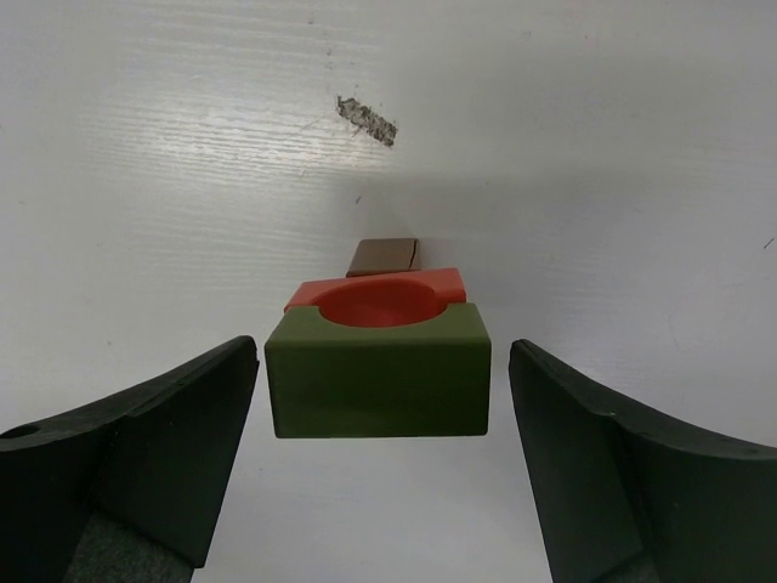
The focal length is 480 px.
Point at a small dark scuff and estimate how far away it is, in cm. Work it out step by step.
Location: (352, 109)
Endpoints: (338, 100), (393, 138)
Span in the image = √((393 - 338)² + (138 - 100)²) = 67 px
Real span ≈ 3.0 cm
Depth = focal length · real span / span in the image = 480 · 3.0 / 67 = 21.5 cm
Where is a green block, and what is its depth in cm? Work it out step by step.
Location: (344, 381)
Endpoints: (269, 373), (490, 369)
Span in the image = √((490 - 269)² + (373 - 369)²) = 221 px
Real span ≈ 5.8 cm
Depth = focal length · real span / span in the image = 480 · 5.8 / 221 = 12.6 cm
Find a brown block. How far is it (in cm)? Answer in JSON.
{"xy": [379, 255], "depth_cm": 20.5}
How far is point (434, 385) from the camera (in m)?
0.13
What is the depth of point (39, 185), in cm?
23.1
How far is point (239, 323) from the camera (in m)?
0.25
